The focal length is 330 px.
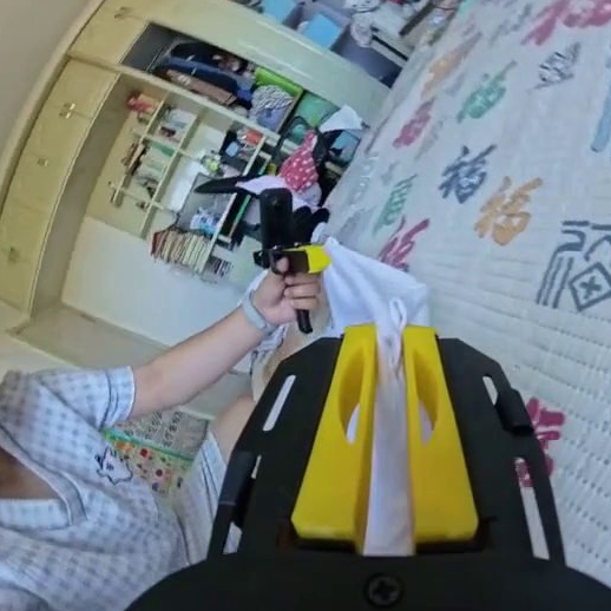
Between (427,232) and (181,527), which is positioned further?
(181,527)

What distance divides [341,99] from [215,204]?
4.007 feet

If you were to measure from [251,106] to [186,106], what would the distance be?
56.0 cm

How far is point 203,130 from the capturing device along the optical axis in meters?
2.610

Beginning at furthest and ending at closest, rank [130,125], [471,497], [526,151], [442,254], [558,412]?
[130,125], [442,254], [526,151], [558,412], [471,497]

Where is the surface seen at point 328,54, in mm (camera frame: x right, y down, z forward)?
(67, -1841, 2080)

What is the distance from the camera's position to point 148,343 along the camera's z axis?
2.981 meters

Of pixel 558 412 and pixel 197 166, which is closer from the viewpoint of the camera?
pixel 558 412

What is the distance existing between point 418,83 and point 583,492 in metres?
0.854

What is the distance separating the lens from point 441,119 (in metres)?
0.431

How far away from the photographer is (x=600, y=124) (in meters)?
0.153

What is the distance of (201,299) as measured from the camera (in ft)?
9.690

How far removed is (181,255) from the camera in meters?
2.416

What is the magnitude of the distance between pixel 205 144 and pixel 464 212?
2.865 meters

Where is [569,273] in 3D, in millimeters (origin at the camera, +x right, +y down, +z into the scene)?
(151, -22, 152)

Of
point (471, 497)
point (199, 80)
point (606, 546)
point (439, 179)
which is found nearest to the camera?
point (471, 497)

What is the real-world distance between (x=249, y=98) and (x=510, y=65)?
238.7cm

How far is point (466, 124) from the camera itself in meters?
0.341

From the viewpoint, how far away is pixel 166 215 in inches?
108.49

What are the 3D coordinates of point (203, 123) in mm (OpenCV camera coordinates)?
(-925, -1526, 2594)

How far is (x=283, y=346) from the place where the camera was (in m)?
0.752

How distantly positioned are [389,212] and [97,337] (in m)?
2.878
